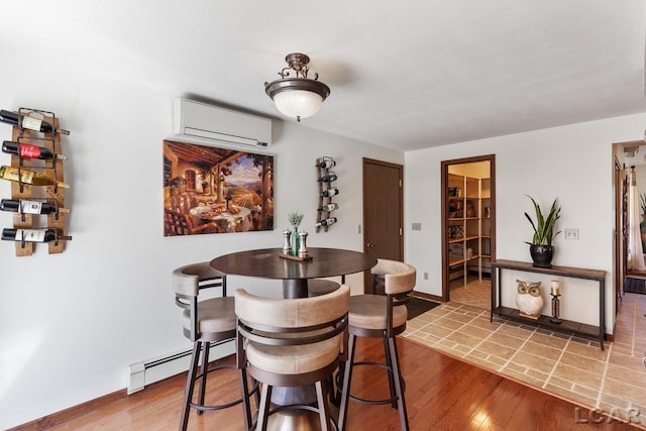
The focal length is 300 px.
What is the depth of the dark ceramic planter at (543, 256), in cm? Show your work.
Edge pixels: (529, 251), (554, 251)
Real span: about 27.0 cm
Span in the image = 554 - 529 = 25 px
Distance = focal length * real span / span in the image = 300 * 27.0 / 25 = 324.0 cm
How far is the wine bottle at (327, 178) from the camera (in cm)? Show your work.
Edge pixels: (317, 181), (337, 176)
Real span: about 23.5 cm
Span in the image = sqrt((337 - 317)^2 + (181 - 176)^2) = 21 px
Distance = focal length * real span / span in the image = 300 * 23.5 / 21 = 335.7 cm
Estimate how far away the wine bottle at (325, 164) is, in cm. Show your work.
Edge pixels: (316, 162), (336, 165)
Real span: about 23.2 cm
Span in the image = sqrt((336 - 316)^2 + (165 - 162)^2) = 20 px
Distance = focal length * real span / span in the image = 300 * 23.2 / 20 = 348.0 cm
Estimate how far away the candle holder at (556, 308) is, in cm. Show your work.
Edge pixels: (556, 294), (556, 322)
Real span: about 30.7 cm
Span in the image = 322 - 294 = 28 px
Distance = focal length * real span / span in the image = 300 * 30.7 / 28 = 328.9 cm
